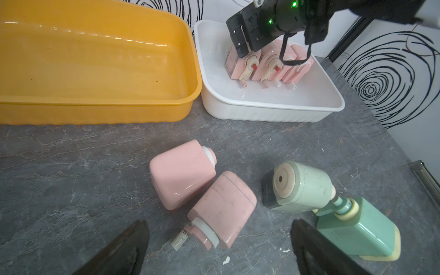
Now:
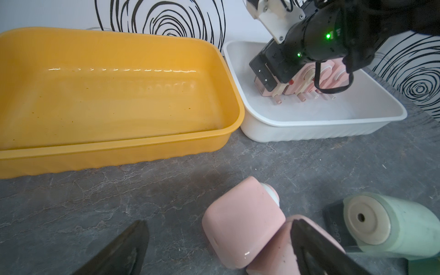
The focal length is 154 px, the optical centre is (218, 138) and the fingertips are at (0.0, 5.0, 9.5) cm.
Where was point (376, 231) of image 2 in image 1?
[286, 187]
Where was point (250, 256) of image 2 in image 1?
[179, 196]
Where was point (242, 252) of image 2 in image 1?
[172, 192]
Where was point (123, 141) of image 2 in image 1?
[80, 99]
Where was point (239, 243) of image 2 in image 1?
[172, 186]
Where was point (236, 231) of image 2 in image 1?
[171, 177]
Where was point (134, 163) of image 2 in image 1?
[95, 124]
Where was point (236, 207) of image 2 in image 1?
[175, 160]
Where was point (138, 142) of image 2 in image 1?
[95, 101]
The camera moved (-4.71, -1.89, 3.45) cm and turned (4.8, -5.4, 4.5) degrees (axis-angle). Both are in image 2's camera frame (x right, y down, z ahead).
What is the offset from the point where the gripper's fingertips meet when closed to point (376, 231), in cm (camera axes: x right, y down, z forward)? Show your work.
In image 1: (286, 187)
Lens distortion: small
Corrected for the turn = (286, 187) rotated by (-4.8, 5.4, -4.5) degrees = (311, 198)
Shift in x = 311 - 376 = -65 px
Pixels from centre = 311 - 218 = 93 px
Depth = (focal length * move right - pixels from centre * move ahead) / shift = (154 * (-4.71) - 93 * 3.45) / (-65) = (-725.34 - 320.85) / (-65) = -1046.19 / (-65) = 16.1 cm
Right of the camera ≈ 16.6 cm
Down from the camera ≈ 9.1 cm
From the fingertips = (right, down, depth) - fingertips = (16.6, 9.1, 16.1) - (0.0, 5.0, 9.5) = (16.6, 4.1, 6.6) cm
Between the fingers? no
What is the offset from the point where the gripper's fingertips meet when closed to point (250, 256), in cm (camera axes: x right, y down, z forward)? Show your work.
In image 1: (179, 196)
Lens distortion: small
Corrected for the turn = (179, 196) rotated by (-4.8, 5.4, -4.5) degrees = (198, 212)
Shift in x = 198 - 250 = -52 px
Pixels from centre = 198 - 218 = -20 px
Depth = (focal length * move right - pixels from centre * move ahead) / shift = (154 * (-4.71) - (-20) * 3.45) / (-52) = (-725.34 - (-69)) / (-52) = -656.34 / (-52) = 12.6 cm
Right of the camera ≈ 2.6 cm
Down from the camera ≈ 9.0 cm
From the fingertips = (right, down, depth) - fingertips = (2.6, 9.0, 12.6) - (0.0, 5.0, 9.5) = (2.6, 4.0, 3.1) cm
Between the fingers? no
